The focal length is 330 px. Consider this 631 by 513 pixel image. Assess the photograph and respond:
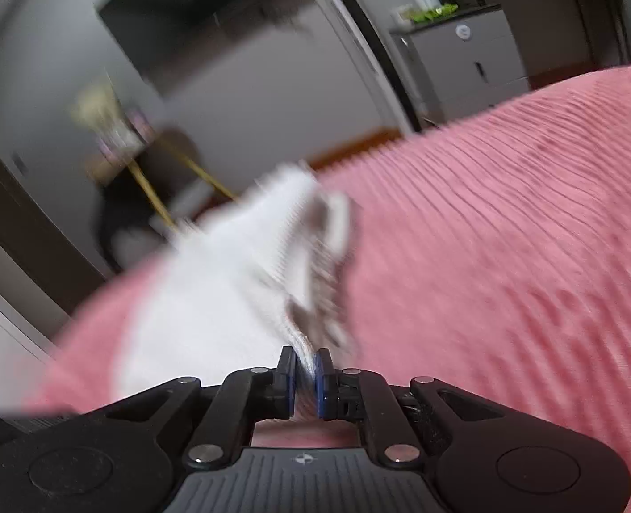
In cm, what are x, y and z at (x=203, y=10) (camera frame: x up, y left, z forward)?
(112.9, 48.9, 114.1)

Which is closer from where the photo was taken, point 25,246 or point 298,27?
point 298,27

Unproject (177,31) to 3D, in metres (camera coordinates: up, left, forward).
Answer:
(1.065, 0.624, 1.193)

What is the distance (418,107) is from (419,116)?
7.3cm

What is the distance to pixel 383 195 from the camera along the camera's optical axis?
12.13 inches

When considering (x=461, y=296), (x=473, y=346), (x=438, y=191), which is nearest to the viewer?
(x=473, y=346)

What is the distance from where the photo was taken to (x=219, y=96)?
5.021 ft

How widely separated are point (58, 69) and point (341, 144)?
1.744m

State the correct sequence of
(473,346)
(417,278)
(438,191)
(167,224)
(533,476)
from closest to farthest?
(533,476) → (473,346) → (417,278) → (438,191) → (167,224)

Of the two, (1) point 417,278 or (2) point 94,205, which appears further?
(2) point 94,205

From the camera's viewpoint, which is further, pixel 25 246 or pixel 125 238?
pixel 25 246

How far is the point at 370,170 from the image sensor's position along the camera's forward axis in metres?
0.360

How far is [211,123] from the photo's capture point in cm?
162.0

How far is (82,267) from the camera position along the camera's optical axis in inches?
86.02

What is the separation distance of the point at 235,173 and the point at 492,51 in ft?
4.727

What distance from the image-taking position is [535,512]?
33 mm

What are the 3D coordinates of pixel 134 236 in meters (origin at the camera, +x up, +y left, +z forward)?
(0.121, 0.987, 1.631)

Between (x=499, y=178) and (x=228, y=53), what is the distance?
1.583 metres

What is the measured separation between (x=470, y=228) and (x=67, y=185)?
7.905ft

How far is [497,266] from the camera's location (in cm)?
19.0

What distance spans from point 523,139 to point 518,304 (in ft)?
0.657

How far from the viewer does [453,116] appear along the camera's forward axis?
1119 mm

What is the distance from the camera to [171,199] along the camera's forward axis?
1.742 meters
